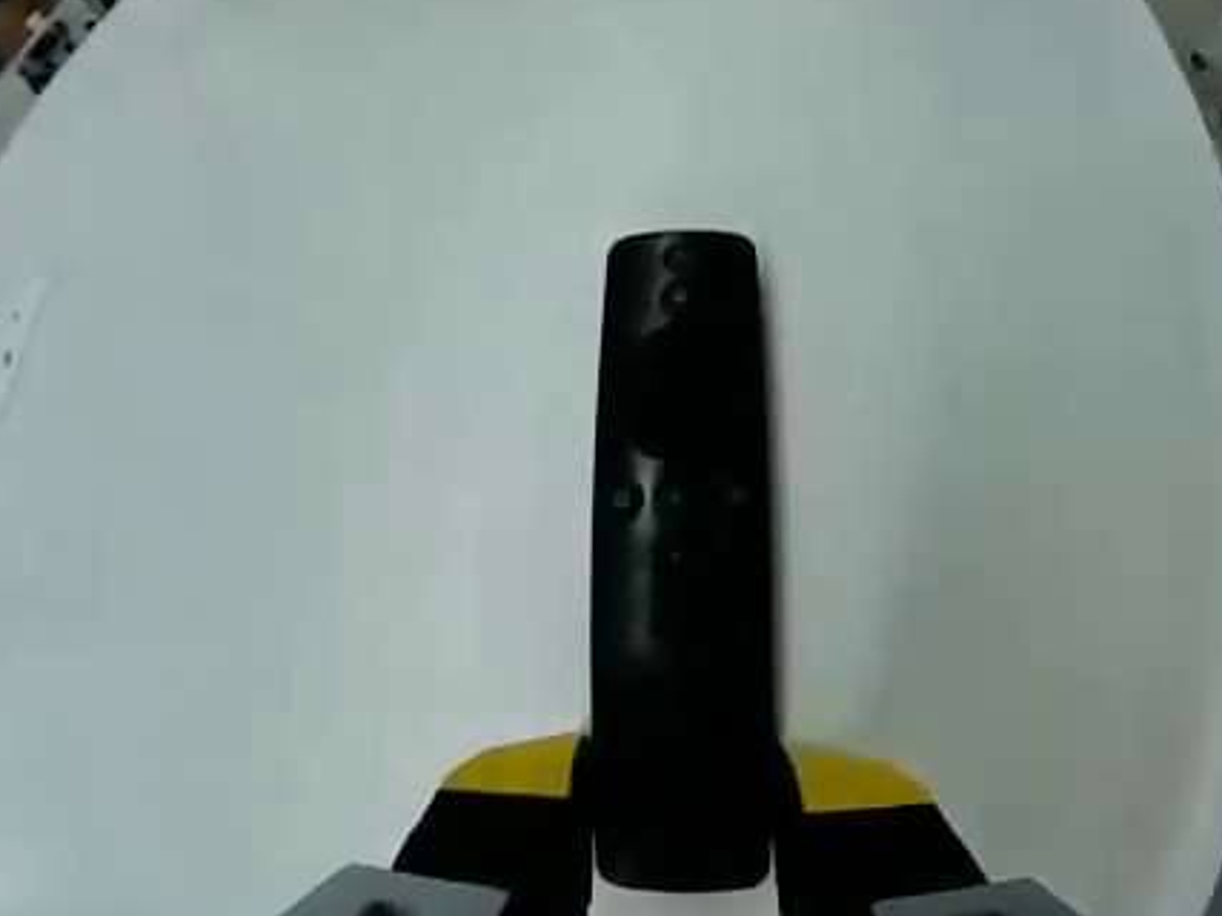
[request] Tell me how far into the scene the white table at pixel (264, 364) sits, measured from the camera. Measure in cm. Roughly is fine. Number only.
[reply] 16
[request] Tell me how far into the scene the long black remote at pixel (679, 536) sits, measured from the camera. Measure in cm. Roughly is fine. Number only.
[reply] 11
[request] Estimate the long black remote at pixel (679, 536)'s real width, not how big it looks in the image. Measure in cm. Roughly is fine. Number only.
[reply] 4
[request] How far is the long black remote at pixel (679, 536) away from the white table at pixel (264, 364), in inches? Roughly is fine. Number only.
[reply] 6
